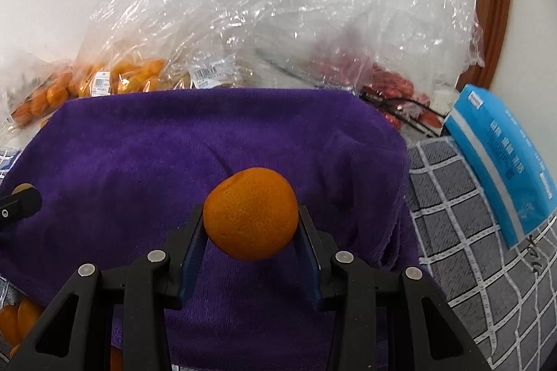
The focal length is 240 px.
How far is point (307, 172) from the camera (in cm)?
17.7
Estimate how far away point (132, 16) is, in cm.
25.0
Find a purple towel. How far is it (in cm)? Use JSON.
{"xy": [119, 170], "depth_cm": 18.9}
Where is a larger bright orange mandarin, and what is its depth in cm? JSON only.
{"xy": [251, 211], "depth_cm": 9.1}
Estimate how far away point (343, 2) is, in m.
0.158
